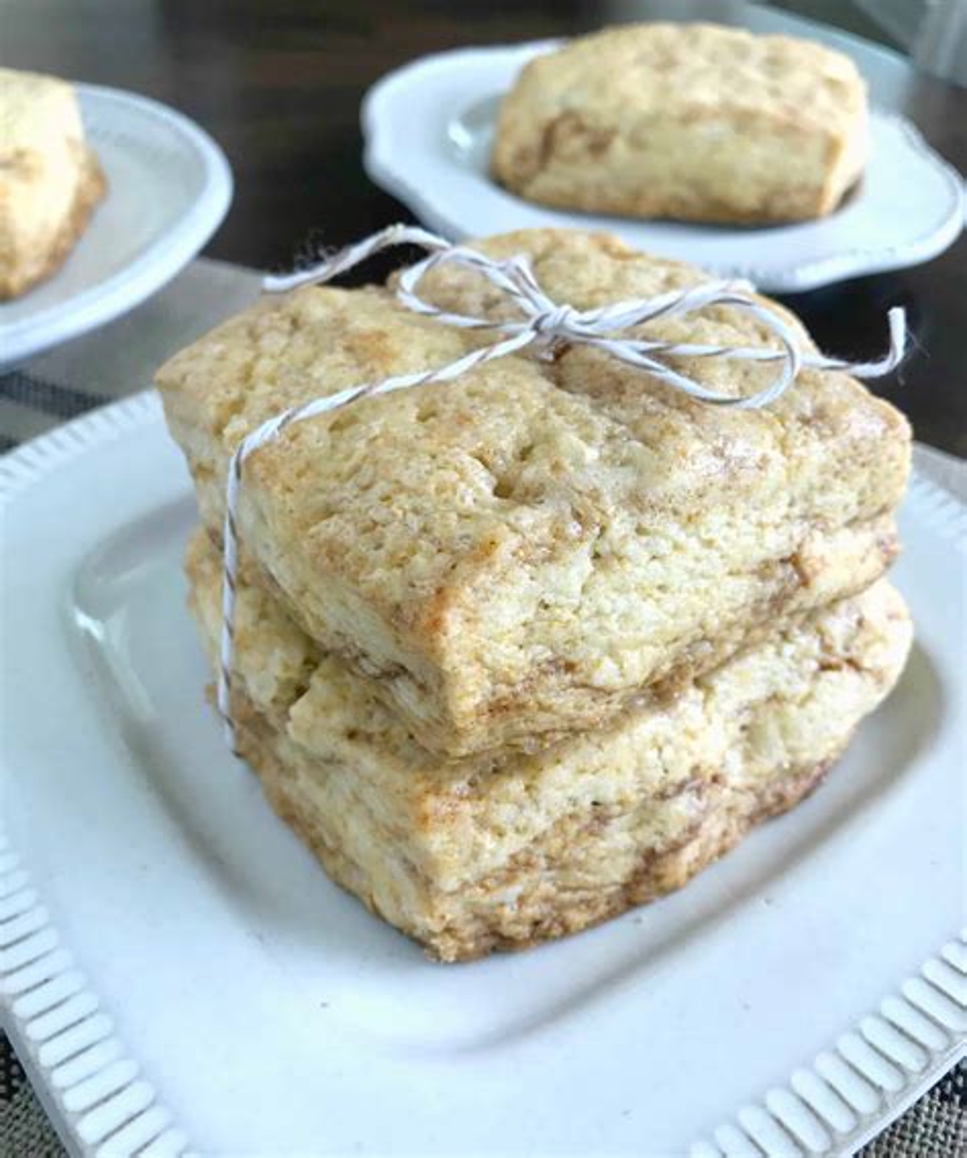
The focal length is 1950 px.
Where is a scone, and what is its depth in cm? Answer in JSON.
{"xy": [531, 494], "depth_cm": 24.8}
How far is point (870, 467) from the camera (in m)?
0.27
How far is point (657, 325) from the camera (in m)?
0.27
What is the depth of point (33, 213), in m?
0.39
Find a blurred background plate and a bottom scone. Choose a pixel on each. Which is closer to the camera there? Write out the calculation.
Blurred background plate: pixel (780, 259), depth ≈ 42.3 cm
Bottom scone: pixel (543, 800), depth ≈ 25.7 cm
Comparison: 25.7 < 42.3
Answer: bottom scone
